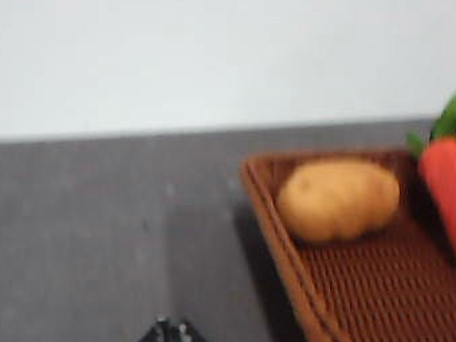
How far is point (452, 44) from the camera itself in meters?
0.799

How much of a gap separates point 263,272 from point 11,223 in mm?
229

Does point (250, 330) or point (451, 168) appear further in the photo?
point (451, 168)

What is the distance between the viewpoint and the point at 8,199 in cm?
57.0

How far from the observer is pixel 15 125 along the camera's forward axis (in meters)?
0.733

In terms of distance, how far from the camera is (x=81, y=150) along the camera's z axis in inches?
27.83

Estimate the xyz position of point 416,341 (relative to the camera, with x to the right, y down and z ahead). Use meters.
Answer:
(0.109, 0.100, 0.361)

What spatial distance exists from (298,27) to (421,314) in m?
0.451

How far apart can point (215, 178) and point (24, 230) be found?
20.4cm

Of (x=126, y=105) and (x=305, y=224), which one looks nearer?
(x=305, y=224)

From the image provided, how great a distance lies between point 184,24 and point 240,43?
0.235ft

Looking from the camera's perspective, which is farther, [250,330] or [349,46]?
[349,46]

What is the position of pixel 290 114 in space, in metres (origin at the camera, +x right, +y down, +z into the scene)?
(0.078, -0.071, 0.793)

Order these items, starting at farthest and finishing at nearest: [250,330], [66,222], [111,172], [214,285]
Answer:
[111,172]
[66,222]
[214,285]
[250,330]

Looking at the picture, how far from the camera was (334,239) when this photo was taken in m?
0.462

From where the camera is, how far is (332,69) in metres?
0.782

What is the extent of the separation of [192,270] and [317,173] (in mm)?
118

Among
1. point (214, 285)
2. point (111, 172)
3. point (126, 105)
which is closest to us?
point (214, 285)

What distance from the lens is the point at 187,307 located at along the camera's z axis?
0.404 meters

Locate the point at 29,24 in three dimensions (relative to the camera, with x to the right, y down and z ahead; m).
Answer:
(-0.227, -0.168, 0.697)

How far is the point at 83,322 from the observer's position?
1.269 feet

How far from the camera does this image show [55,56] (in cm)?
71.3
